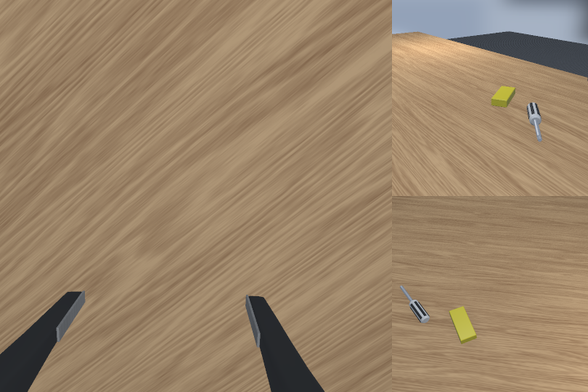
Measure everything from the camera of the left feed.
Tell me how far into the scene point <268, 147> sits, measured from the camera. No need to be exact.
About 20 cm.
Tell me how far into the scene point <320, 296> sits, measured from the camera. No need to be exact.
About 21 cm.
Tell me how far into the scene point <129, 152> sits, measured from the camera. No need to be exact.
About 20 cm.
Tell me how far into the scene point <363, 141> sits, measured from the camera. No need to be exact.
About 20 cm.
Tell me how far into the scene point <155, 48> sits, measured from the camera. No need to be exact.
About 19 cm.
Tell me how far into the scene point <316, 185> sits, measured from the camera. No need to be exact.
About 20 cm.
